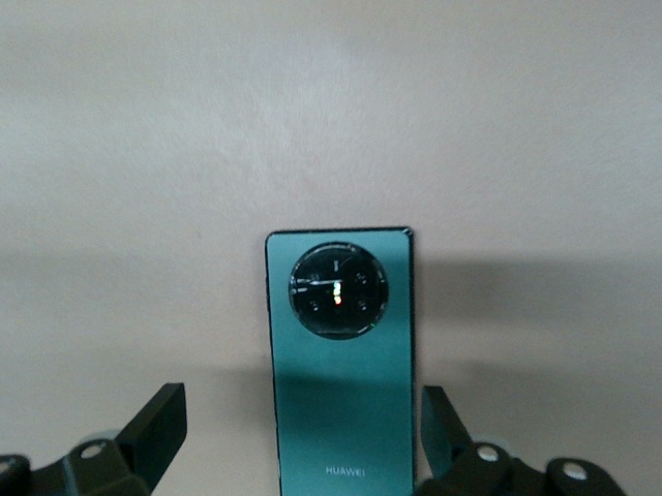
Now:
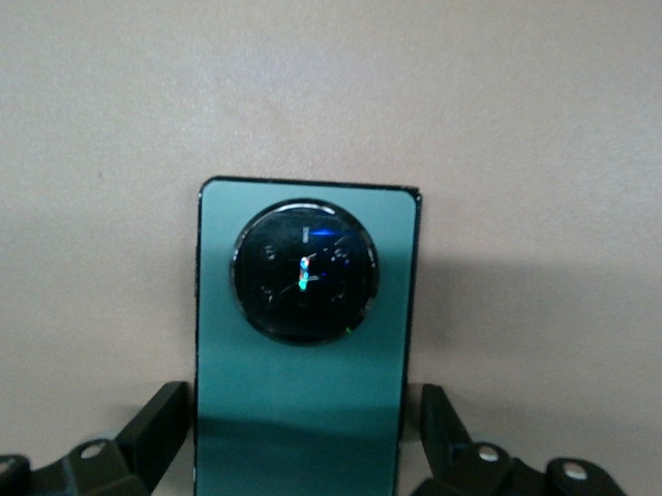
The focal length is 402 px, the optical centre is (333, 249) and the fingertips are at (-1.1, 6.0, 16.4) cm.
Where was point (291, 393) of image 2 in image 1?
[335, 372]
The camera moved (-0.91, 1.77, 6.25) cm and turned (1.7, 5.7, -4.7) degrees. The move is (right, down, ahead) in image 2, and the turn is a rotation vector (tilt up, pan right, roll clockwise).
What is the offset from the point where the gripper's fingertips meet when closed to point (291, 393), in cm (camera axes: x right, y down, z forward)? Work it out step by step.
Same point in image 1: (335, 372)
Lens distortion: small
Corrected for the turn = (335, 372) rotated by (-1.7, -5.7, 4.7) degrees = (284, 384)
Shift in y = 384 - 393 = -9 px, too small to triangulate
Estimated depth ≈ 13.4 cm
Right of the camera = (x - centre x) × depth / focal length = (291 - 333) × 13.4 / 402 = -1.4 cm
Down from the camera = (y - centre y) × depth / focal length = (393 - 249) × 13.4 / 402 = 4.8 cm
Offset = (right, down, depth) - fingertips = (-1.4, 4.8, 13.4) - (-1.1, 6.0, 16.4) = (-0.3, -1.2, -3.0) cm
Would closing now pinch that exact spot? maybe
